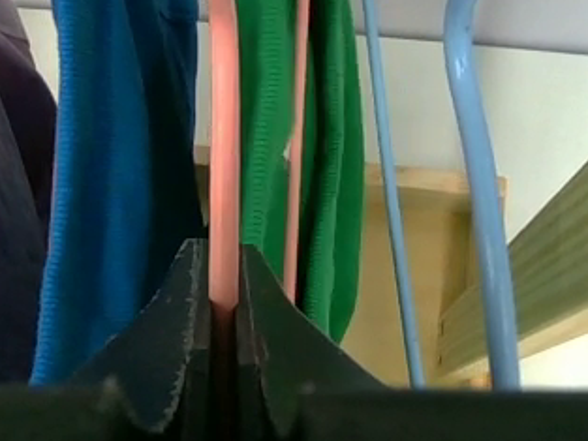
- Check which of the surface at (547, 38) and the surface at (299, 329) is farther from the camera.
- the surface at (547, 38)
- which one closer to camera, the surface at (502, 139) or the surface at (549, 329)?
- the surface at (549, 329)
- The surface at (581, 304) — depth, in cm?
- around 23.1 centimeters
